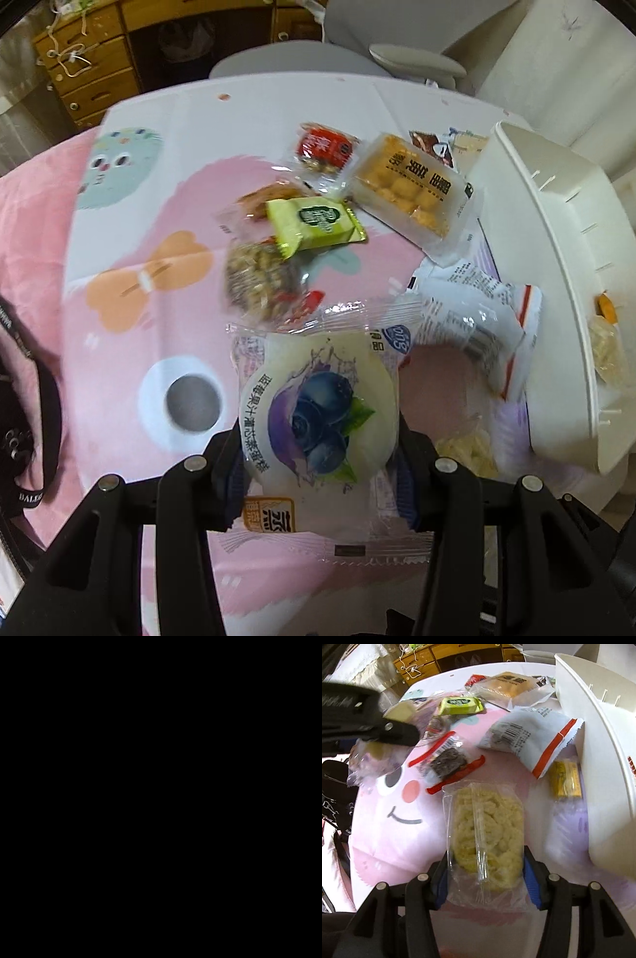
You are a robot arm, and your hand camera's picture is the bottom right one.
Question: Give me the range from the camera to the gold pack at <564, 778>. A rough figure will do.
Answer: 5 inches

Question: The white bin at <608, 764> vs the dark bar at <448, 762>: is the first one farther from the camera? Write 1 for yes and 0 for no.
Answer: 0

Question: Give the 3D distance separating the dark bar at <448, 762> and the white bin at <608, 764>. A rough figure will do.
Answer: 6 inches

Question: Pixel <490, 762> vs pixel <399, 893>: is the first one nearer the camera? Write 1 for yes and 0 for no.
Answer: 0

